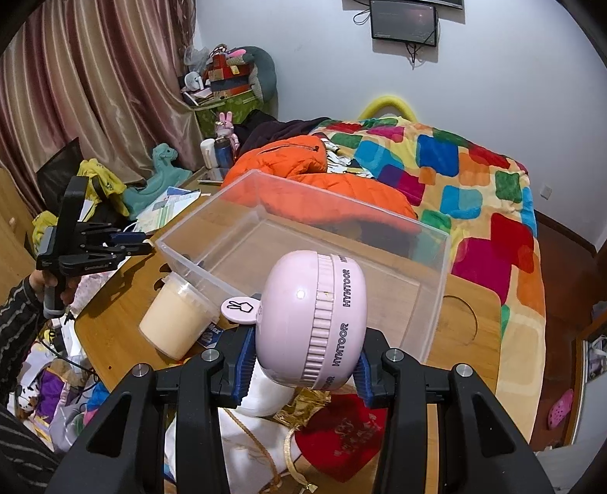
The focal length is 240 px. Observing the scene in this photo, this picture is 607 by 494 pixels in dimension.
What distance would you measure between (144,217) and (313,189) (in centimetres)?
81.3

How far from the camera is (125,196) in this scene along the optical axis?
1308 mm

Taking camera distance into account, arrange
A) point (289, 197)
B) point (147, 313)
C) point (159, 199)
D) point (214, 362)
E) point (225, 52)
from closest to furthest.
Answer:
point (214, 362) → point (147, 313) → point (289, 197) → point (159, 199) → point (225, 52)

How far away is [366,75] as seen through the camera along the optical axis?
1.26 m

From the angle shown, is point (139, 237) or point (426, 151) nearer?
point (139, 237)

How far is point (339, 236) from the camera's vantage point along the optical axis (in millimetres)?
300

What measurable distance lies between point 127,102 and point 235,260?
1.84 meters

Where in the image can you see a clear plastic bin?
(211, 225)

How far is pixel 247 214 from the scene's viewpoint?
0.33 meters

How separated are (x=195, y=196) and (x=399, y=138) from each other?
0.77 m

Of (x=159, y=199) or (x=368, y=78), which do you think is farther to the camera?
(x=368, y=78)

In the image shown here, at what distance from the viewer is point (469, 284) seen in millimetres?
263

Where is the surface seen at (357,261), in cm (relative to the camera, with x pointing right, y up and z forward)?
(6.6, -1.8, 29.1)

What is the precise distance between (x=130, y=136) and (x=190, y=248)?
180.9cm

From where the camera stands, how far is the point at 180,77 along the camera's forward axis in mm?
1431

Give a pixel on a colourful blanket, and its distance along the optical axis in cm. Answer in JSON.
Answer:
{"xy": [458, 179], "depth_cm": 58.4}

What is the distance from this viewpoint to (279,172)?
17.49 inches

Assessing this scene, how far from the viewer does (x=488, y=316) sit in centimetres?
22.5

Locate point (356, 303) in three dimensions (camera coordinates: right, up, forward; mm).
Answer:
(19, -20, 81)
